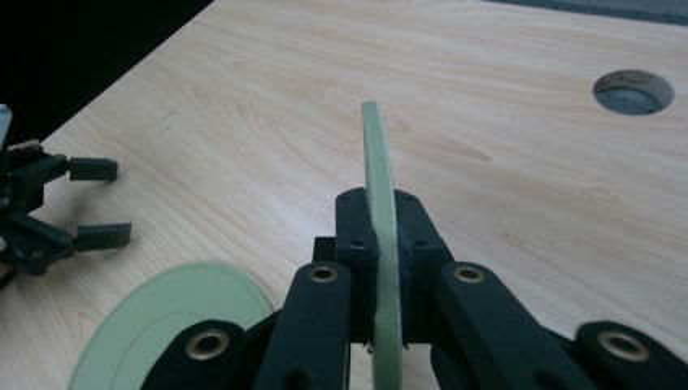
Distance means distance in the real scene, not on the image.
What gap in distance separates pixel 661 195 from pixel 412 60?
8.88 inches

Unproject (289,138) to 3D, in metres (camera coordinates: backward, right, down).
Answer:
(-0.333, -0.051, -0.052)

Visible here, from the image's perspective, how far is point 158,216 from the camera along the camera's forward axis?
325 mm

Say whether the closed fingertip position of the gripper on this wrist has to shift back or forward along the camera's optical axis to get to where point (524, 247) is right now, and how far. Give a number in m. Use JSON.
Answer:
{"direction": "forward", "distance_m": 0.112}

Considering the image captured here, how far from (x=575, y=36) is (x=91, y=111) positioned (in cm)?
55.7

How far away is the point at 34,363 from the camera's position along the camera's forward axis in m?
0.28

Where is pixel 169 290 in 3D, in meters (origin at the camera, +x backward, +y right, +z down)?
(-0.263, -0.130, 0.071)

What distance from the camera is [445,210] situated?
0.25 m

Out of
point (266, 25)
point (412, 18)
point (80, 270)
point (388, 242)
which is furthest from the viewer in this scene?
point (266, 25)

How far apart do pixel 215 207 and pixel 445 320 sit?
0.906 ft

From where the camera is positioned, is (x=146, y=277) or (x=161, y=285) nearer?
(x=161, y=285)

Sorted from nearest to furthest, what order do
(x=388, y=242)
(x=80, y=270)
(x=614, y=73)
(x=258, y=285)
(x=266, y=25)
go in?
(x=388, y=242) < (x=258, y=285) < (x=614, y=73) < (x=80, y=270) < (x=266, y=25)

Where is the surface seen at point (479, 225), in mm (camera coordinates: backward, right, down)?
(-241, 93, 21)

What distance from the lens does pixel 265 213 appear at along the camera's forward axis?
0.964ft

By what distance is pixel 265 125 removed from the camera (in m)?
0.35

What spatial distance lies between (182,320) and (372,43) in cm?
31.9

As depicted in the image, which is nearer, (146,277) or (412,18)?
(146,277)

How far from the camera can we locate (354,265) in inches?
3.05

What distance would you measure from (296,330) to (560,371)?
3.8cm

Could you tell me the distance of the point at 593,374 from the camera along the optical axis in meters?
0.05

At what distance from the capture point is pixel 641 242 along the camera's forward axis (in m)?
0.21

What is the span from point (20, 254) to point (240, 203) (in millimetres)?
160

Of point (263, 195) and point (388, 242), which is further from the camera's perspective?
point (263, 195)

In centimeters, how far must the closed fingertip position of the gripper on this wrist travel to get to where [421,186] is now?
16.5

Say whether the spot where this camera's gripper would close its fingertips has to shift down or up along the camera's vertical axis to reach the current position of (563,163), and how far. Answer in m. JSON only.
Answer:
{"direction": "up", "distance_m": 0.029}

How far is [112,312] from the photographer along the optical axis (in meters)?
0.27

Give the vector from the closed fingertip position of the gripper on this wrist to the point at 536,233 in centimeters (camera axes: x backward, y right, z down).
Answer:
(-11.5, 11.6, 1.8)
